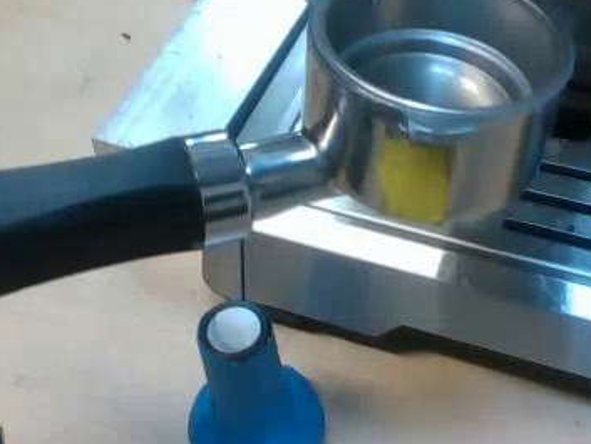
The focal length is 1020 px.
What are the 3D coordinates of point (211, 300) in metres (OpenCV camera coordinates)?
(-0.035, 0.033, 0.425)

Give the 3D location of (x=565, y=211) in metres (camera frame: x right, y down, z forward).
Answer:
(0.096, -0.004, 0.366)

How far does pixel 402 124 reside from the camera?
0.213 meters

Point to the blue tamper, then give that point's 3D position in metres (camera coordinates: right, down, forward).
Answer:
[253, 409], at (-0.014, 0.064, 0.345)

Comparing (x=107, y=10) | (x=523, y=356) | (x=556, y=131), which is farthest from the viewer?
(x=107, y=10)

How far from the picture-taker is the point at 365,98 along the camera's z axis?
21.4cm

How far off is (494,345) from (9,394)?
19.0 centimetres

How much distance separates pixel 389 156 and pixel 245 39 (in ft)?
0.804

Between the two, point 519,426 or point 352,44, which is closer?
point 352,44

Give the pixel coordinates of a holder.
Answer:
[426,106]

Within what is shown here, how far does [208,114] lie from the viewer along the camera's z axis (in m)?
0.424

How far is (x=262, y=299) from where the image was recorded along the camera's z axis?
0.399 meters

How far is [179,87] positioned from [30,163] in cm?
9.7

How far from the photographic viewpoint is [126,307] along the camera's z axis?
16.81 inches

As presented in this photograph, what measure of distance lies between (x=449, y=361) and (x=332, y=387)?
47 mm

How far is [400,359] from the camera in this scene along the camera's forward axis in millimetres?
398

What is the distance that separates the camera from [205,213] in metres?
0.226

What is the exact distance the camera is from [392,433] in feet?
1.238

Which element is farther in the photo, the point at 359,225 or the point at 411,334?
the point at 411,334
